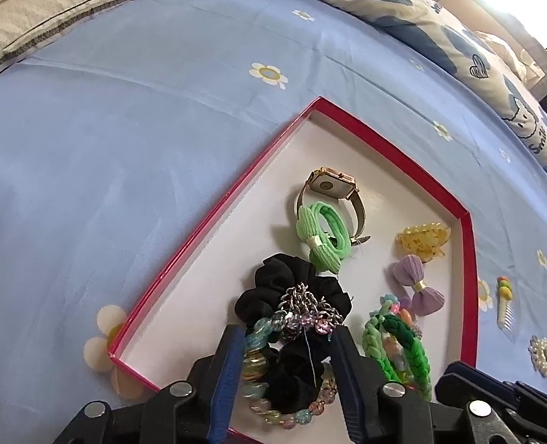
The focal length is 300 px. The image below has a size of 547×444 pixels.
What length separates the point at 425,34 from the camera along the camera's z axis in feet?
2.078

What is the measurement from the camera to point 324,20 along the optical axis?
52.5 cm

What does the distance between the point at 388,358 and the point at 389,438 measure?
0.380 ft

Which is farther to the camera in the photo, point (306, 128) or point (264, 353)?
point (306, 128)

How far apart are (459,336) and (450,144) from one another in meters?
0.354

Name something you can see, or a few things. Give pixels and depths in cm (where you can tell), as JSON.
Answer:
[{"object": "green hair tie", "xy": [325, 236]}, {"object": "pastel bead bracelet", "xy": [287, 420]}, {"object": "red-rimmed box", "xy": [468, 279], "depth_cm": 23.0}, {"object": "black scrunchie", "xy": [281, 286], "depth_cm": 15.7}, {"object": "watch", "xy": [331, 182], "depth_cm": 22.6}]

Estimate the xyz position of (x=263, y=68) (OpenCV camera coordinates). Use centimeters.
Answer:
(-1.4, -18.2, 31.7)

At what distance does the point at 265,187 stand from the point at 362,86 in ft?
0.930

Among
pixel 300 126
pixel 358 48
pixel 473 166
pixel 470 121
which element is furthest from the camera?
pixel 470 121

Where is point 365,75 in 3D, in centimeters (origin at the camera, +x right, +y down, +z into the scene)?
(14.3, -24.1, 42.1)

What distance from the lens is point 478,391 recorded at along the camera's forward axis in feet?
0.357

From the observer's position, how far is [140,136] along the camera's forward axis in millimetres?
201

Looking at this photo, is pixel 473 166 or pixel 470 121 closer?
pixel 473 166

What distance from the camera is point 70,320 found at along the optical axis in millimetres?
117

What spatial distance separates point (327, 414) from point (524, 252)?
1.532 feet

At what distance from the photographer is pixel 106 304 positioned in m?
0.130

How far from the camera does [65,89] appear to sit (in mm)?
200

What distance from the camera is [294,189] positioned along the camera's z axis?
0.227m
